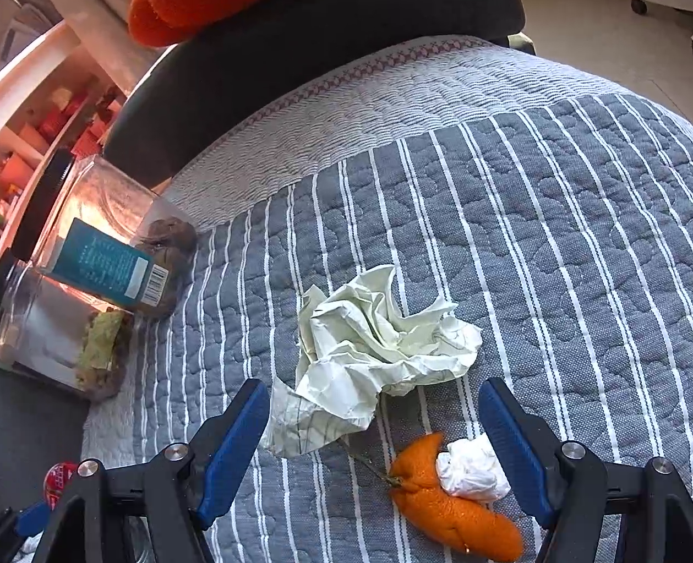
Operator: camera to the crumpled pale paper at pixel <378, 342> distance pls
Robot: I'd estimate 13.9 centimetres.
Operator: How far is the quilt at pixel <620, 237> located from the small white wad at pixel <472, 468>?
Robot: Estimated: 13.9 centimetres.
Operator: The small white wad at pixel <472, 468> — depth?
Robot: That's 11.5 centimetres.
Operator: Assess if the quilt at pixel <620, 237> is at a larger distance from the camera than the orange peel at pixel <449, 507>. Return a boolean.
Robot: true
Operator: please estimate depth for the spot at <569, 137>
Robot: Looks like 16.5 centimetres.
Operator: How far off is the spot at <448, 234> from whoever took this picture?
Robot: The camera is 18.0 centimetres from the spot at <448, 234>.
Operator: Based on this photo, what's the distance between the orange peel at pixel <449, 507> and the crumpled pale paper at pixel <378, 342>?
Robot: Best guess: 7.7 centimetres.
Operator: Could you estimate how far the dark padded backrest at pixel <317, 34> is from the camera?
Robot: Depth: 27.2 centimetres.
